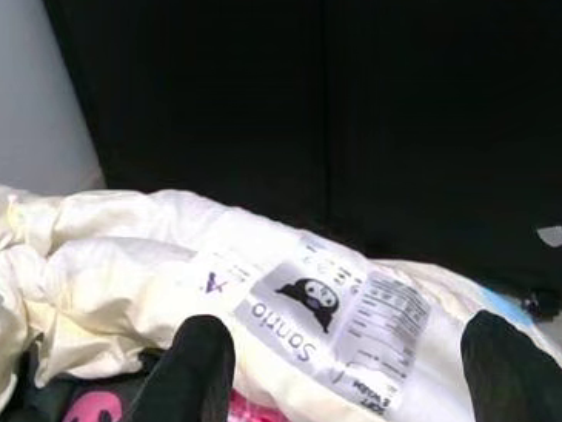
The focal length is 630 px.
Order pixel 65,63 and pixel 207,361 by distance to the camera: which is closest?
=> Pixel 207,361
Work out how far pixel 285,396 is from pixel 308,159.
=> ~72.7 cm
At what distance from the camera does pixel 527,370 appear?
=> ~8.3 cm
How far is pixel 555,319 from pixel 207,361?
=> ~108.3 cm
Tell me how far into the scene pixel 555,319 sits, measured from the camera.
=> ~104.7 cm
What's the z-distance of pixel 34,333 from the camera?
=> ~38.4 cm
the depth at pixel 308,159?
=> ~105.0 cm
